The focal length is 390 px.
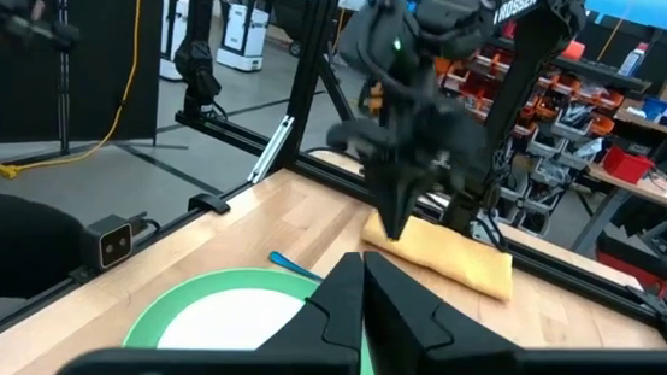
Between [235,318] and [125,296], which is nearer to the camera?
[235,318]

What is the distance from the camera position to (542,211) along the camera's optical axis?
2132 mm

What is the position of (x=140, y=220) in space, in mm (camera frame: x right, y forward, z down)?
(-236, 466, 40)

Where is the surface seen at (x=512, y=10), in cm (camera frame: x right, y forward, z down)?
(21.8, 48.6, -21.5)

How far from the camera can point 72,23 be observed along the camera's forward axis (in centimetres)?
195.2

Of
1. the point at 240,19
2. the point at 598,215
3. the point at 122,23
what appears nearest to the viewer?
the point at 122,23

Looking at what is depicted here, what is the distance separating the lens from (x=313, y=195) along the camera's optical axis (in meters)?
0.728

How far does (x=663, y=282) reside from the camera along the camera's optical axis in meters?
2.302

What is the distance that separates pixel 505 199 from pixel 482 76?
689 millimetres

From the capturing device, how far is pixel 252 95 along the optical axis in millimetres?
3826

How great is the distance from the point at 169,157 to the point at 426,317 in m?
2.598

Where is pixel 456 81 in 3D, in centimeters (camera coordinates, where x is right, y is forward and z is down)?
(69.6, 224.4, -59.7)

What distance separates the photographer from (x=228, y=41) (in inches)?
177.37

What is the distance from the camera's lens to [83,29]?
6.557 feet

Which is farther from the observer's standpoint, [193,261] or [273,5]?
[273,5]

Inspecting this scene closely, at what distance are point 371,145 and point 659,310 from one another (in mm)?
646

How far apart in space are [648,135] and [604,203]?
1.592 m

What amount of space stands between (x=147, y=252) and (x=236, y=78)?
4.087 meters

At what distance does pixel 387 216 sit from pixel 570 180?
2.045 m

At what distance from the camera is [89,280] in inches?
15.99

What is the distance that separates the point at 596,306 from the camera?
0.663 meters

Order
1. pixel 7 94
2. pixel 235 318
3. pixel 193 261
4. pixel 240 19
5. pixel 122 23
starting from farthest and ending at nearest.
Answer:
pixel 240 19
pixel 122 23
pixel 7 94
pixel 193 261
pixel 235 318

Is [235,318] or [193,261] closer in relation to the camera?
[235,318]
